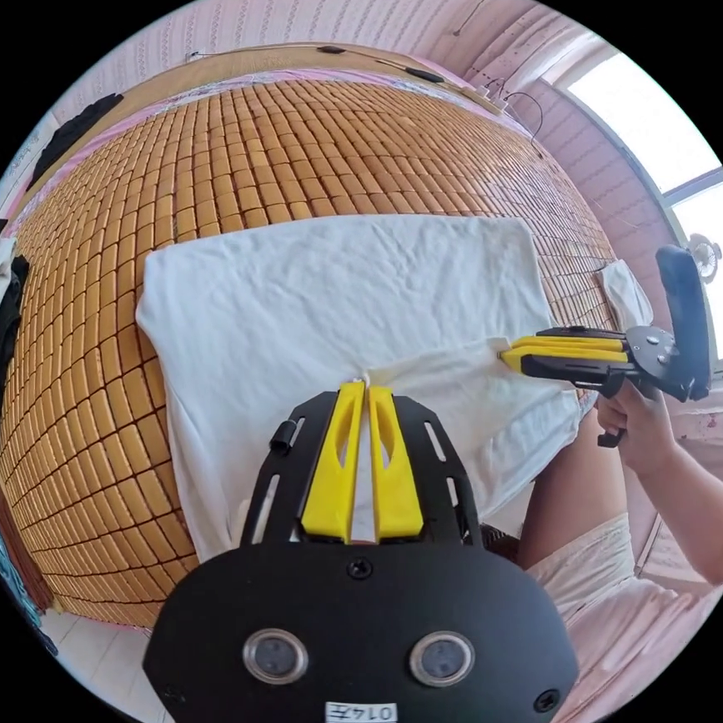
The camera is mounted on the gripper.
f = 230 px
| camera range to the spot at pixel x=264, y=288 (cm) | 17.6 |
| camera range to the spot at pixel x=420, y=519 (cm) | 5.7 |
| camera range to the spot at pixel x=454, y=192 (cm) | 27.5 |
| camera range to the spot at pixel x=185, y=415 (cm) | 13.0 |
